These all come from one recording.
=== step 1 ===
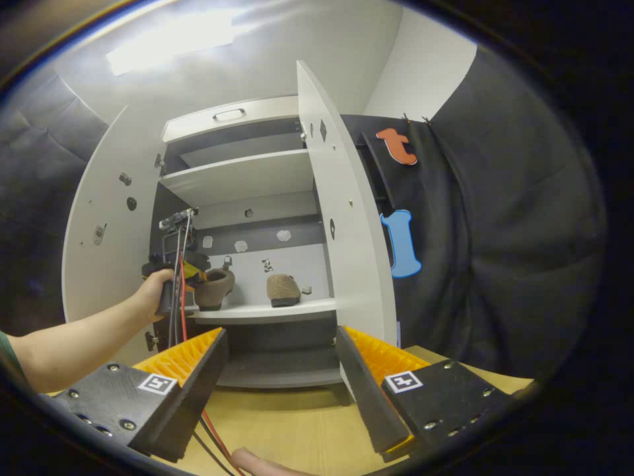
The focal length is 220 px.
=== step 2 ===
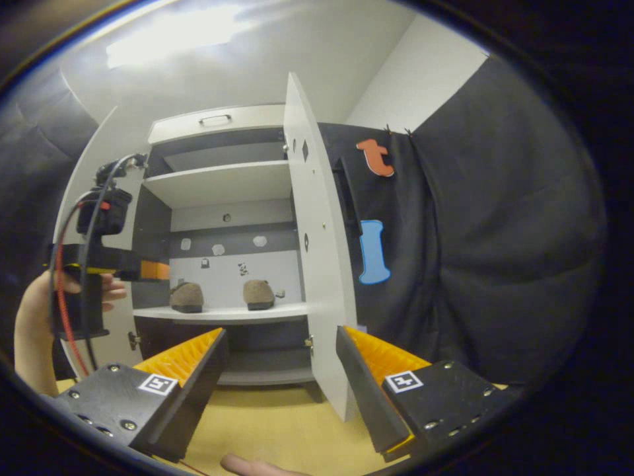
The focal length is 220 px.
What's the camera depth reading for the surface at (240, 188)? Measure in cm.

68.8 cm.

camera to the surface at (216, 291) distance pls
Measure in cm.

69.1 cm.

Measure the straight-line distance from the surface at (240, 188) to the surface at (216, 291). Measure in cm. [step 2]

43.4 cm.

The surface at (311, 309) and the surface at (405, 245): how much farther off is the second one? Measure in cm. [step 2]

54.6 cm.

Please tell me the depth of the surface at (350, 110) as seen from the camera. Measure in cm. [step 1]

216.7 cm.

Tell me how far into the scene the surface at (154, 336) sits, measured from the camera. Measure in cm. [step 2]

43.7 cm.

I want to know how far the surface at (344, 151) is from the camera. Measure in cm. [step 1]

23.3 cm.

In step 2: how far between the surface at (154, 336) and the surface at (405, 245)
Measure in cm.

110.1 cm.

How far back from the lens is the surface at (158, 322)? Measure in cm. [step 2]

48.5 cm.

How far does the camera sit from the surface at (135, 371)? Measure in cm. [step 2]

4.8 cm.

